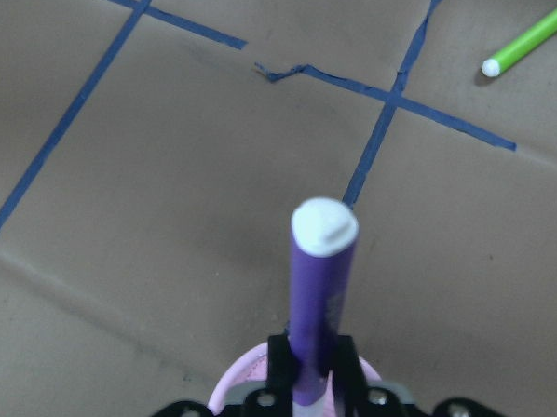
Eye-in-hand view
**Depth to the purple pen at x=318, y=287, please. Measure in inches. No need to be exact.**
4 in.

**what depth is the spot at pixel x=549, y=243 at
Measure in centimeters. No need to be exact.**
31 cm.

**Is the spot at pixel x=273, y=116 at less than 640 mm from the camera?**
Yes.

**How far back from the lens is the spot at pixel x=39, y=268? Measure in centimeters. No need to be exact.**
32 cm.

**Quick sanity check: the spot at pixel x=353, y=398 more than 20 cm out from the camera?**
No.

